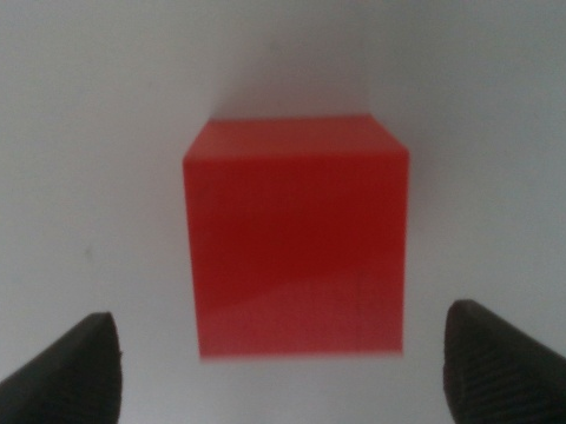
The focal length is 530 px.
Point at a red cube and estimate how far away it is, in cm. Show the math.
Location: (295, 181)
Edge pixels: (190, 239), (404, 233)
Size in pixels = sqrt((404 - 190)**2 + (239 - 233)**2) = 214 px
True size ~ 4.9 cm
Distance from the camera = focal length * true size / size in pixels = 530 * 4.9 / 214 = 12.1 cm
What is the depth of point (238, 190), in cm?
11.6
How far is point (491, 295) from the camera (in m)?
0.176
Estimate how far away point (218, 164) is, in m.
0.114
